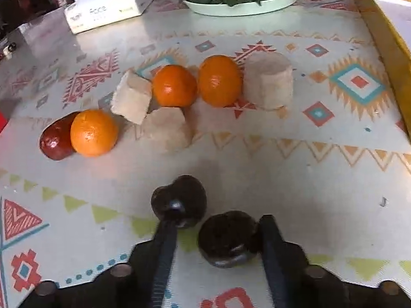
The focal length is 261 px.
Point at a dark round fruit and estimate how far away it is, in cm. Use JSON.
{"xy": [228, 239], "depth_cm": 10.8}
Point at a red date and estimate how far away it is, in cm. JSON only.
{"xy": [56, 141], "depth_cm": 17.0}
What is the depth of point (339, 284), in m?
0.07
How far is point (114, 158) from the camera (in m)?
0.18
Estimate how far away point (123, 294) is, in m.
0.07
